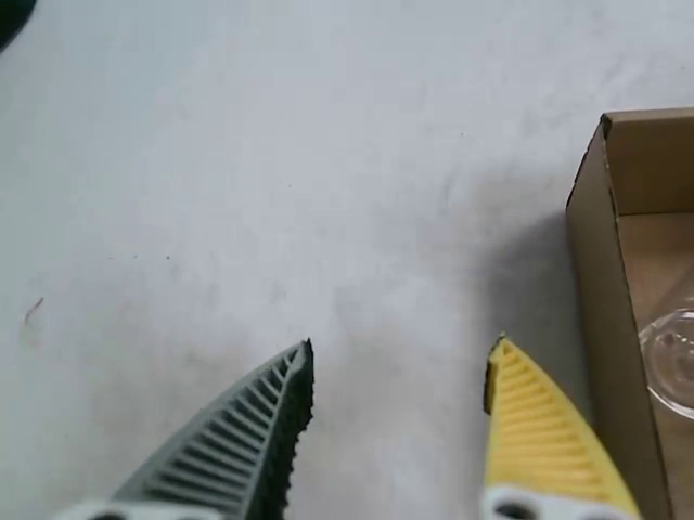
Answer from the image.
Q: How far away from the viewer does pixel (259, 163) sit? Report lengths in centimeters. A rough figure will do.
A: Roughly 24 cm.
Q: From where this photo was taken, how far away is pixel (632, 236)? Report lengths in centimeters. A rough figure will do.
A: I'd say 19 cm.
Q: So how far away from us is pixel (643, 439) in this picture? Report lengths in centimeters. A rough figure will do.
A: I'd say 12 cm.
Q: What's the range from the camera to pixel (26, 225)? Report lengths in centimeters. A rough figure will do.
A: That's 24 cm.
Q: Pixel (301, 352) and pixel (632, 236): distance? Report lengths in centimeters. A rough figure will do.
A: Around 15 cm.
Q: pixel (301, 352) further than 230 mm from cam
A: No
